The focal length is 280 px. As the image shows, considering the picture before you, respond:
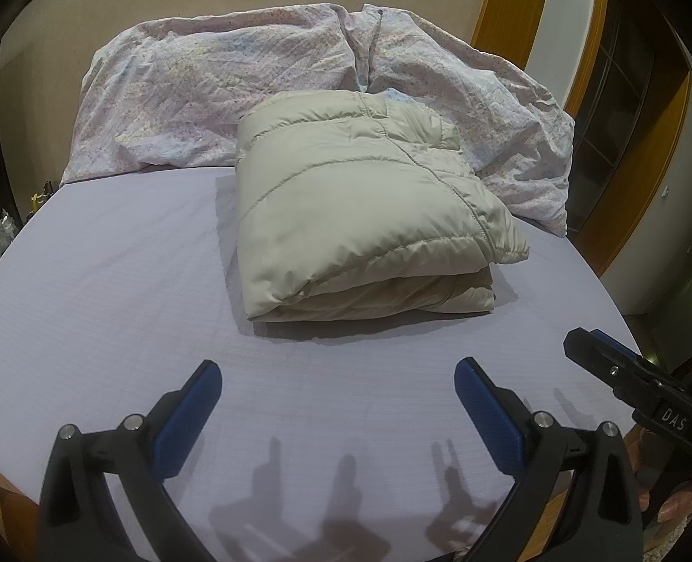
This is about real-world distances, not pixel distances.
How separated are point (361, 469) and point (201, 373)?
12.9cm

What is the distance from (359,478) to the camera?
0.488 ft

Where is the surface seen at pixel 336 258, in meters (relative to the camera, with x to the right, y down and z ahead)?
(-0.006, -0.014, 0.177)

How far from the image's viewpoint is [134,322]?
0.182 metres

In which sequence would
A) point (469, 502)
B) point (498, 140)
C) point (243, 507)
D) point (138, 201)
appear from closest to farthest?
point (243, 507)
point (469, 502)
point (138, 201)
point (498, 140)

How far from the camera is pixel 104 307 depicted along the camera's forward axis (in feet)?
0.592

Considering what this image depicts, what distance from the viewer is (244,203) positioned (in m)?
0.226

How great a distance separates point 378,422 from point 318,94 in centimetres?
35.1

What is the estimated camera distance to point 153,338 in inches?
7.05

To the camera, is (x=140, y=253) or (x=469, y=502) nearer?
(x=469, y=502)

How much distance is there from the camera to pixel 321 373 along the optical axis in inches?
7.87

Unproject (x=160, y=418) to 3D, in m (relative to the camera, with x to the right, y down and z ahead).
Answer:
(-0.055, 0.041, 0.062)

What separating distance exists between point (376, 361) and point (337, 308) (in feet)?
0.174

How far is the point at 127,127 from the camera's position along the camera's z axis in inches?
12.12

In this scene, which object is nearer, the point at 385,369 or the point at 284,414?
the point at 284,414

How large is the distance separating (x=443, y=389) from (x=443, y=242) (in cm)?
12.0

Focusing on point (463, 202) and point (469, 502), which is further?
point (463, 202)

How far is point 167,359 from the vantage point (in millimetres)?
172

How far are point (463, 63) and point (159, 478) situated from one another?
2.174ft

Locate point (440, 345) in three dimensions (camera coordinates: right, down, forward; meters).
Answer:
(0.087, 0.059, 0.243)

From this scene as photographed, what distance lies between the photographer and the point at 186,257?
24.6 centimetres

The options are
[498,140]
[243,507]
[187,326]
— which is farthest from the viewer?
[498,140]

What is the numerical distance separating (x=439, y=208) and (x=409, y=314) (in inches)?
4.16
